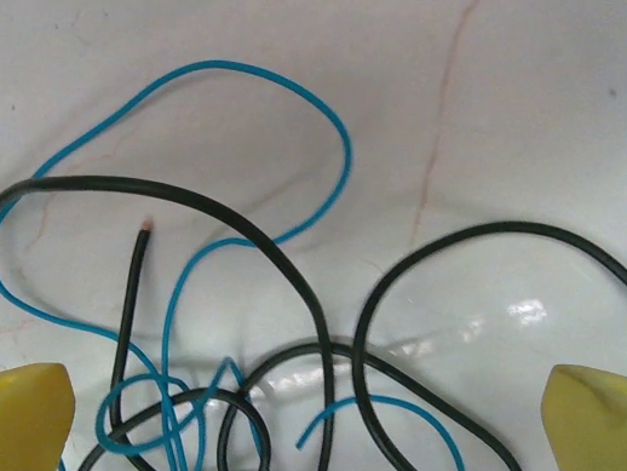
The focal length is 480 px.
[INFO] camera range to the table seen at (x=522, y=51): 118 mm
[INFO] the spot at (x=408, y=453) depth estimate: 150 mm
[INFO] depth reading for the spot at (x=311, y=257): 134 mm
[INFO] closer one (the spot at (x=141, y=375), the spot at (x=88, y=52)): the spot at (x=88, y=52)
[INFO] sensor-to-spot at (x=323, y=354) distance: 139 mm
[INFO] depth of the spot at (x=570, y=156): 125 mm
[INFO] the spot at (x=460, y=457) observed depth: 150 mm
